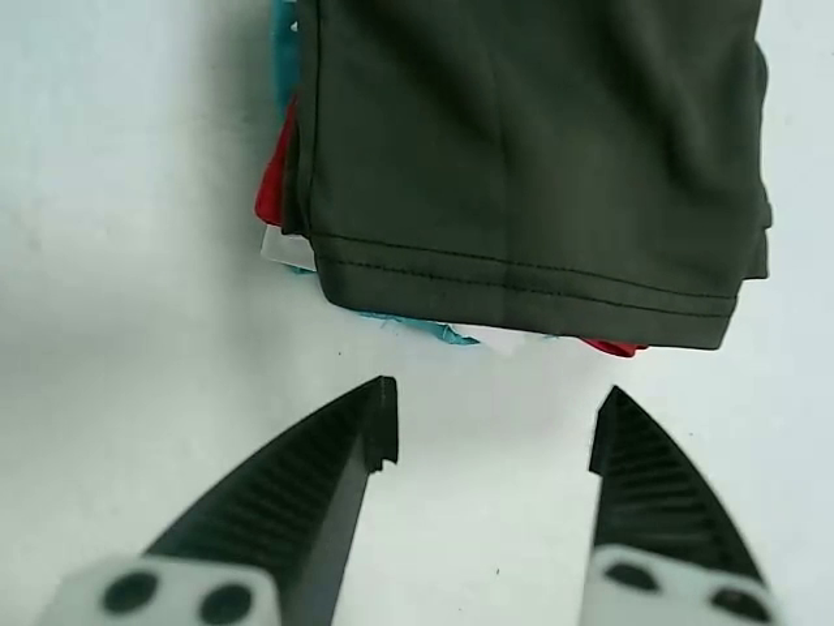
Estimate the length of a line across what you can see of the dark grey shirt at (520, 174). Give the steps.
Actual size ≈ 14.6 cm
Endpoints: (283, 174), (761, 174)
Size in pixels = 761 - 283 = 478 px
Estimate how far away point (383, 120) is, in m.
0.154
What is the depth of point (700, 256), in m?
0.181
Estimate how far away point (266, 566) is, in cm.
7.9
